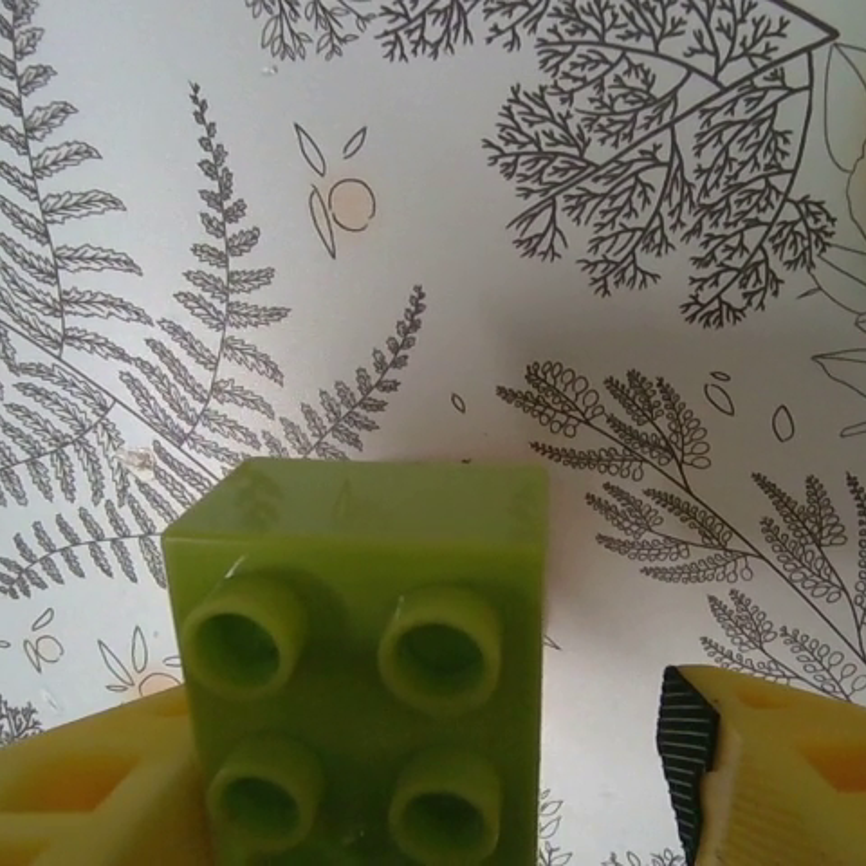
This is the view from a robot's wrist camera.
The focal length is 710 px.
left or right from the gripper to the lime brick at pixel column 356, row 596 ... left
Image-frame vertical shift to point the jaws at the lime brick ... up
